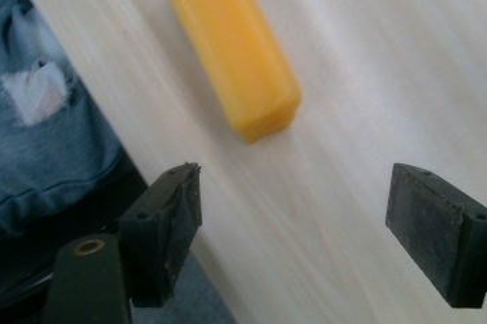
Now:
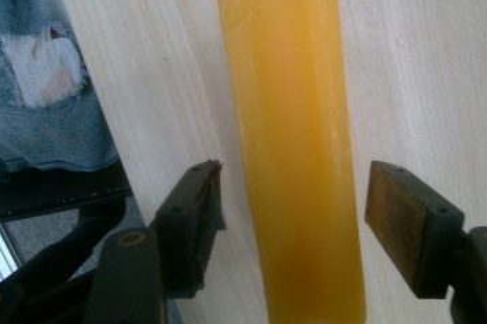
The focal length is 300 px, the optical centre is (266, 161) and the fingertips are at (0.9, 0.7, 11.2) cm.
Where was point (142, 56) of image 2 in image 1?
[108, 37]
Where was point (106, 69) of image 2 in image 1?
[84, 55]
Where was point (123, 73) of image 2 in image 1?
[98, 56]
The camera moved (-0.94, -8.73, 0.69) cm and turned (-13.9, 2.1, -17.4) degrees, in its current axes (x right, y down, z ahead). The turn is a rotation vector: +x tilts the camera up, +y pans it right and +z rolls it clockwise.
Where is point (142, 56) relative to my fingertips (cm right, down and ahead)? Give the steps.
In image 1: (108, 37)
Lens distortion: small
With the camera's turn undone = (108, 37) rotated by (13.9, -2.1, 17.4) degrees = (131, -118)
Shift in y = -118 - 56 = -174 px
Pixels from centre = -118 - 161 = -279 px
Depth = (focal length × move down - pixels from centre × move ahead) / shift = (300 × (-8.73) - (-279) × 0.69) / (-174) = (-2619 - (-192.51)) / (-174) = -2426.49 / (-174) = 13.9 cm
Right of the camera = (x - centre x) × depth / focal length = (142 - 266) × 13.9 / 300 = -5.7 cm
Down from the camera = (y - centre y) × depth / focal length = (56 - 161) × 13.9 / 300 = -4.9 cm
From the fingertips = (right, down, depth) - fingertips = (-5.7, -4.9, 13.9) - (0.9, 0.7, 11.2) = (-6.6, -5.6, 2.7) cm
Between the fingers? no
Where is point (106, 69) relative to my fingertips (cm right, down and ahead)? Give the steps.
In image 1: (84, 55)
Lens distortion: small
With the camera's turn undone = (84, 55) rotated by (13.9, -2.1, 17.4) degrees = (98, -104)
Shift in y = -104 - 69 = -173 px
Pixels from centre = -104 - 161 = -265 px
Depth = (focal length × move down - pixels from centre × move ahead) / shift = (300 × (-8.73) - (-265) × 0.69) / (-173) = (-2619 - (-182.85)) / (-173) = -2436.15 / (-173) = 14.1 cm
Right of the camera = (x - centre x) × depth / focal length = (106 - 266) × 14.1 / 300 = -7.5 cm
Down from the camera = (y - centre y) × depth / focal length = (69 - 161) × 14.1 / 300 = -4.3 cm
From the fingertips = (right, down, depth) - fingertips = (-7.5, -4.3, 14.1) - (0.9, 0.7, 11.2) = (-8.4, -5.0, 2.9) cm
Between the fingers? no
